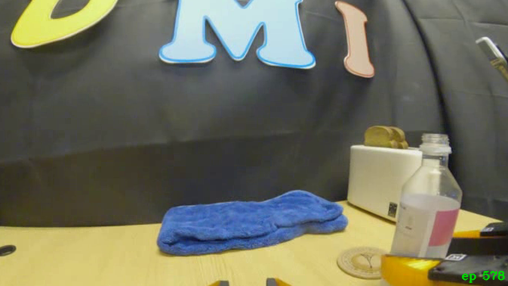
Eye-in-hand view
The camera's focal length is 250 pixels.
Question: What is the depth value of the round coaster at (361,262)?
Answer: I'd estimate 28.1 centimeters.

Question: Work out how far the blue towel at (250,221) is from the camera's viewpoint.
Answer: About 42.5 centimeters from the camera.

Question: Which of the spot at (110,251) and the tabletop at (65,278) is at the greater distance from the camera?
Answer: The spot at (110,251), I'd say.

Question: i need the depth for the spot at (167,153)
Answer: It's about 48.7 centimeters away.

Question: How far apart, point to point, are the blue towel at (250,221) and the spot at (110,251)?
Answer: About 27.0 centimeters.

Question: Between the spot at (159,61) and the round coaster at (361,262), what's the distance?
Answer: roughly 57.2 centimeters

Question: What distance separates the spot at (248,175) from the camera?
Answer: Depth: 54.1 centimeters.

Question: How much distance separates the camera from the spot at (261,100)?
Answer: Close to 54.9 centimeters.

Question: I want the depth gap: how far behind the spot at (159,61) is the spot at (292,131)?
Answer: 9.5 centimeters more distance.

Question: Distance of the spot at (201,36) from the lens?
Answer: Roughly 50.5 centimeters.

